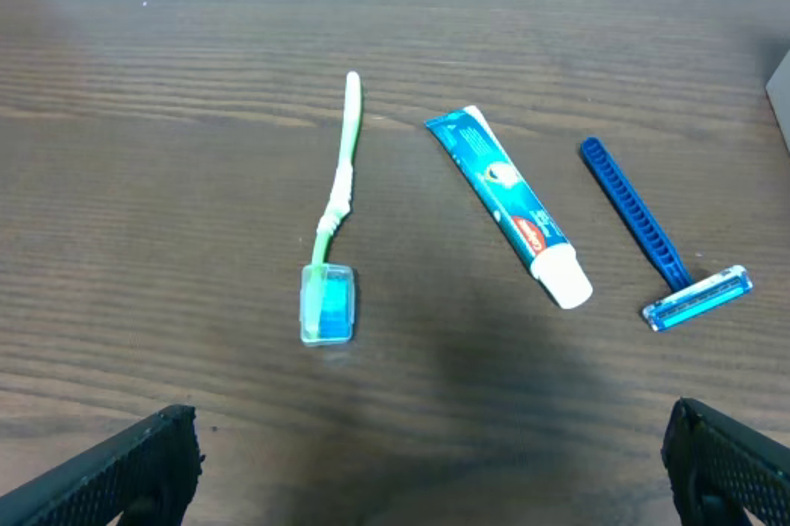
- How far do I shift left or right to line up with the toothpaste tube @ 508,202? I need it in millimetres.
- 43 millimetres to the right
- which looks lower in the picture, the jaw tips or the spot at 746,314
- the jaw tips
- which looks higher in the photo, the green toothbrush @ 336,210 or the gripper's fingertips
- the green toothbrush @ 336,210
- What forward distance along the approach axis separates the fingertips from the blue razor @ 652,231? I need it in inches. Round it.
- ~6 inches
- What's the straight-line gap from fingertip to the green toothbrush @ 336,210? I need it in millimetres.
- ~178 millimetres
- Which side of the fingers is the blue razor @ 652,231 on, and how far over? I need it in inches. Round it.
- 4 inches to the right
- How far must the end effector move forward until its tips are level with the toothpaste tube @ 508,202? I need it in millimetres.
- ~154 millimetres
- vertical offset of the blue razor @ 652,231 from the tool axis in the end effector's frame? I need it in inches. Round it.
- 1 inch down
